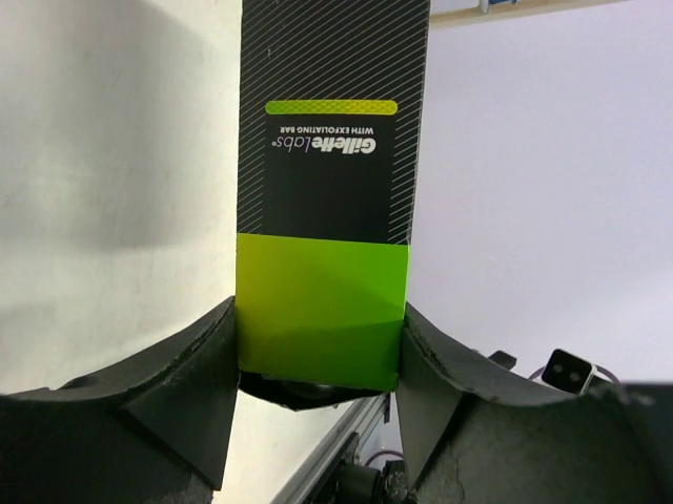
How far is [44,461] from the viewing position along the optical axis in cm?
4.9

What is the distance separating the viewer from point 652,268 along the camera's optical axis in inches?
27.47

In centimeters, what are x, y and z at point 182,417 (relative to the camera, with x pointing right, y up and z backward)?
(-3.1, -3.3, -8.4)

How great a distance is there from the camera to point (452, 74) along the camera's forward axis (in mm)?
789

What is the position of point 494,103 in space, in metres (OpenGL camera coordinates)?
(0.299, 0.286, -0.766)

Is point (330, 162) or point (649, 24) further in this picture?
point (649, 24)

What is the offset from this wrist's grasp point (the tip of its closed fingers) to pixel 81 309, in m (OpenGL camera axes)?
(-0.130, -0.011, -0.069)

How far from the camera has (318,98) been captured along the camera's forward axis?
11.6 cm

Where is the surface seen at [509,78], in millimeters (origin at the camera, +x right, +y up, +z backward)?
(322, 329, -754)

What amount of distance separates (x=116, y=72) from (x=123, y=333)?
15.1cm

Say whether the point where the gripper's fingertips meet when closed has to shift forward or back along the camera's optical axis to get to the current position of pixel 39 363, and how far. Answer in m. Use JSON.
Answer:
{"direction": "forward", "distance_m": 0.049}

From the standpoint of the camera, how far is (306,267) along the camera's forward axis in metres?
0.12

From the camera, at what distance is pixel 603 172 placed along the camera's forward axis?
2.339 ft

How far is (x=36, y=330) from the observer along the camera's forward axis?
0.20m

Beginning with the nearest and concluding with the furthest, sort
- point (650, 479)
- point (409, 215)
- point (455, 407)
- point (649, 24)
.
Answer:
point (650, 479)
point (455, 407)
point (409, 215)
point (649, 24)

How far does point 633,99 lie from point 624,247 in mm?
251

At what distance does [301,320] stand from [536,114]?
0.78 metres

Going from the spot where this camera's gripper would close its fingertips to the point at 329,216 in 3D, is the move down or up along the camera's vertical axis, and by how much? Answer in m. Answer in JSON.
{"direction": "up", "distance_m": 0.029}

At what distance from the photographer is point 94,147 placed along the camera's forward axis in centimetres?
22.2

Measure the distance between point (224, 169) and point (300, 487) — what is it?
1.239 ft

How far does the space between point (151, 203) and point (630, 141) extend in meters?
0.77

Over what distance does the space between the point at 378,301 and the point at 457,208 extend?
728mm

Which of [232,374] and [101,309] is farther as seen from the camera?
[101,309]

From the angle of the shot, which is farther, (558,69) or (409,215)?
(558,69)

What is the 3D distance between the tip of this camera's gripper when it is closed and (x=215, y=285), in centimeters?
19.7

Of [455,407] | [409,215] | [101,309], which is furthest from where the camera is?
[101,309]

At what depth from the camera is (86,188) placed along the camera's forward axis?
219 millimetres
